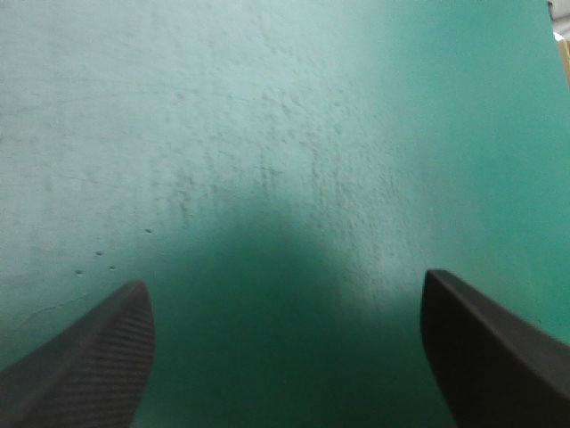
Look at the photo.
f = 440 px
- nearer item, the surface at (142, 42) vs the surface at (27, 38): The surface at (27, 38).
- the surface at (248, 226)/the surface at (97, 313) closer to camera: The surface at (97, 313).
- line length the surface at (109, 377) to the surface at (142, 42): 0.243 meters.
